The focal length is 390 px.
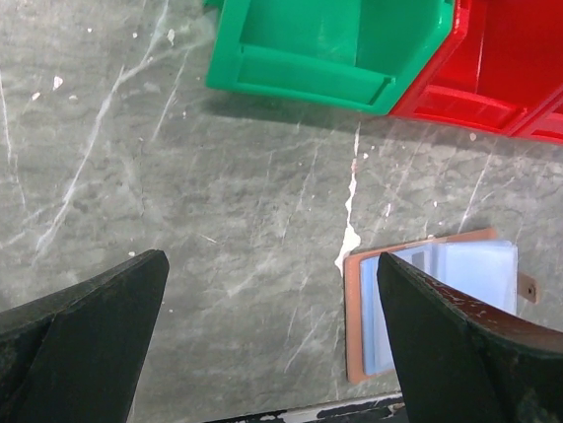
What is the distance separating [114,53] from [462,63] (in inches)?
10.23

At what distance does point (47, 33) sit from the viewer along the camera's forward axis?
0.662 feet

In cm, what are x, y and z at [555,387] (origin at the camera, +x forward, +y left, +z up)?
(5.8, -4.2, -2.7)

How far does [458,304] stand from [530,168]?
1.099ft

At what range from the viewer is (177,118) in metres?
0.233

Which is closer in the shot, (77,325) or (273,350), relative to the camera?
(77,325)

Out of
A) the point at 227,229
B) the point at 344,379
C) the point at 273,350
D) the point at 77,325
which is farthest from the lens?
the point at 344,379

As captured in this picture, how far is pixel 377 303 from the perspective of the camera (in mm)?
298

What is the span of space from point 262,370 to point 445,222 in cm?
19.2

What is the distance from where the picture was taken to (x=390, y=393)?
327 mm

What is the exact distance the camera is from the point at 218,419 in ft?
0.876

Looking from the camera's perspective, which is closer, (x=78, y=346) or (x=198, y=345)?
(x=78, y=346)

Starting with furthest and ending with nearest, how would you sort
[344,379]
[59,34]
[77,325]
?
[344,379] > [59,34] > [77,325]

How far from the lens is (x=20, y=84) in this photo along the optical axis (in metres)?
0.200

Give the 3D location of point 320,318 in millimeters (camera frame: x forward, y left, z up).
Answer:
(290, -30, -81)

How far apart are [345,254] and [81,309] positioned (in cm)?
22.2

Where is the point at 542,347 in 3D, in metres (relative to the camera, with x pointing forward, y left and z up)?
(0.065, -0.045, -0.023)

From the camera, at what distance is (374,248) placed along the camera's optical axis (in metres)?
0.300

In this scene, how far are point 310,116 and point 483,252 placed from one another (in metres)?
0.180

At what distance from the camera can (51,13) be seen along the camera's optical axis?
20.1cm

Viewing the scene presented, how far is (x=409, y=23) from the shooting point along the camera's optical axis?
0.222 metres

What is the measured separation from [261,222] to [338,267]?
0.072m
